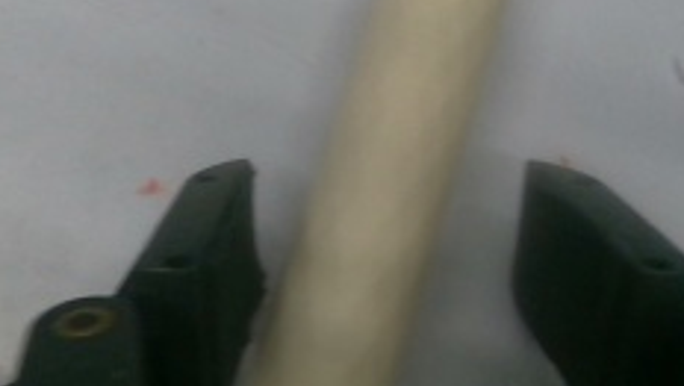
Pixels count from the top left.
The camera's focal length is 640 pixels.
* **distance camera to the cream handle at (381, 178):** 9.2 centimetres
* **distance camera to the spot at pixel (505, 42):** 12.5 centimetres
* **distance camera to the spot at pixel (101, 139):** 11.7 centimetres
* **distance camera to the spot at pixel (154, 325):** 6.9 centimetres
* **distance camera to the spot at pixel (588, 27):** 12.7 centimetres
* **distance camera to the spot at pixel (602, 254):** 7.6 centimetres
